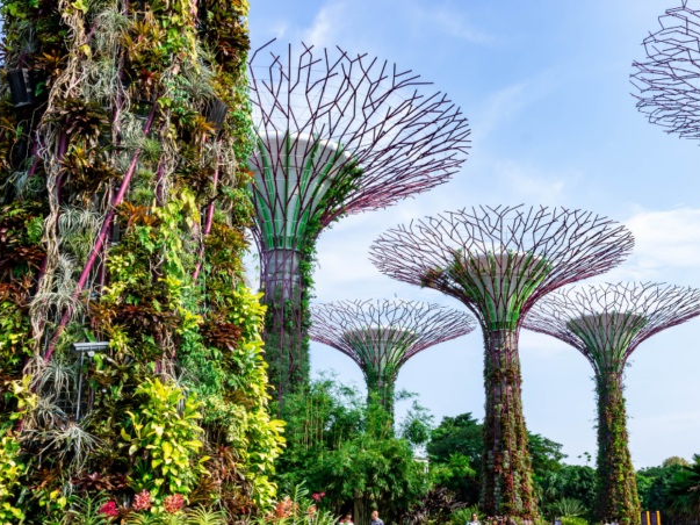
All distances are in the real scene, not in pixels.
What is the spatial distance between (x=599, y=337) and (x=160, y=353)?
26.1m

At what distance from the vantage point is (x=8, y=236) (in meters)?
5.54

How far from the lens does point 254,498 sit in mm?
6212

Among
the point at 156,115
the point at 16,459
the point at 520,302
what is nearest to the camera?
the point at 16,459

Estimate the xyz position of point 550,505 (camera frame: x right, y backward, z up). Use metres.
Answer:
(9.59, -32.54, -11.62)

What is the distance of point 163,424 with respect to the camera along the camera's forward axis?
5199 millimetres

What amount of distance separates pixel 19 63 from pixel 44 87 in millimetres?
513

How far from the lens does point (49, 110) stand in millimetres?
5744

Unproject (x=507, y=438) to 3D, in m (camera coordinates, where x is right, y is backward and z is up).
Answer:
(4.73, -20.51, -5.27)

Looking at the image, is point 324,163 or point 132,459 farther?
point 324,163

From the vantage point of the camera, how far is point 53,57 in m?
5.94

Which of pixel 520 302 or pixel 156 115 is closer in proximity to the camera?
pixel 156 115

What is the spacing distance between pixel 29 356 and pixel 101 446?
0.84 m

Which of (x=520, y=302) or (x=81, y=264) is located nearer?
(x=81, y=264)

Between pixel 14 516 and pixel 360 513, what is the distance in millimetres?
11491

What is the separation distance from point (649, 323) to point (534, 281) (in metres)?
9.61

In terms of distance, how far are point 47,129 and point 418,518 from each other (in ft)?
42.8

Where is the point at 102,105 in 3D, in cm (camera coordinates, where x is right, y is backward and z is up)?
(-210, -607, 134)

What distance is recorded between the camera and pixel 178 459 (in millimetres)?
5176

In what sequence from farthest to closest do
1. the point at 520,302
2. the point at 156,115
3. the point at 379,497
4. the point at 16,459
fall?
1. the point at 520,302
2. the point at 379,497
3. the point at 156,115
4. the point at 16,459

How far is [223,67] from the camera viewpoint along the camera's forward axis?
23.2 feet

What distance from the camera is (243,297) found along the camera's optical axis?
6.50 m

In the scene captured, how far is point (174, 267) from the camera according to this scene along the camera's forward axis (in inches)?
229
